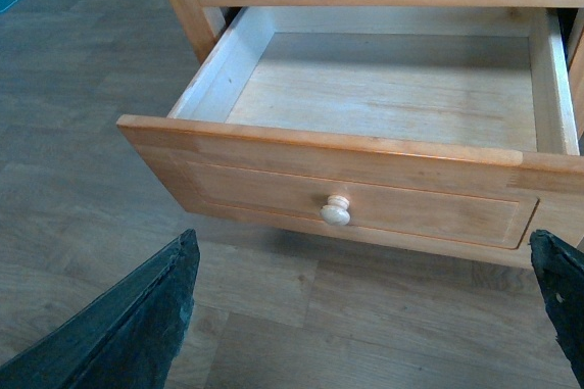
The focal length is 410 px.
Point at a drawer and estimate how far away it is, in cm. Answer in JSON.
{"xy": [429, 115], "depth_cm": 43.1}
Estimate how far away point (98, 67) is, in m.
1.18
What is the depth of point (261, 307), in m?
0.64
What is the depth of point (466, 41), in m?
0.50
